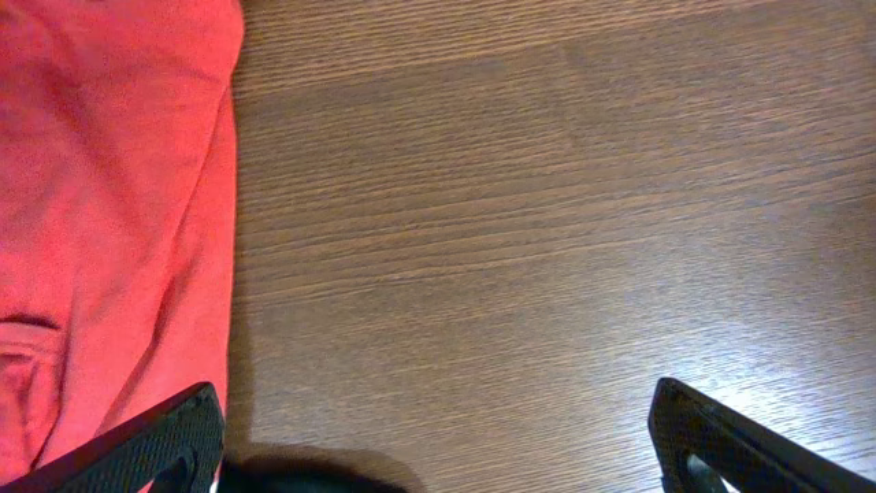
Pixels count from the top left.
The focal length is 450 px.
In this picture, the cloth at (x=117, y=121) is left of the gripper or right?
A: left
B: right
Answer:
A
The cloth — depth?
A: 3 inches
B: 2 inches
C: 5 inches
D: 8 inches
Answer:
D
